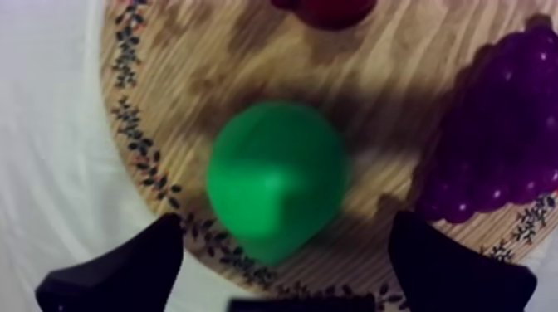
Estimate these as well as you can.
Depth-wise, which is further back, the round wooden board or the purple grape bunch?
The round wooden board is deeper.
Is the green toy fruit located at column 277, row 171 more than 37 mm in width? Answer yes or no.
yes
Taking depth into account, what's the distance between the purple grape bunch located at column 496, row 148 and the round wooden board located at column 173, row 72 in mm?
It comes to 180 mm.
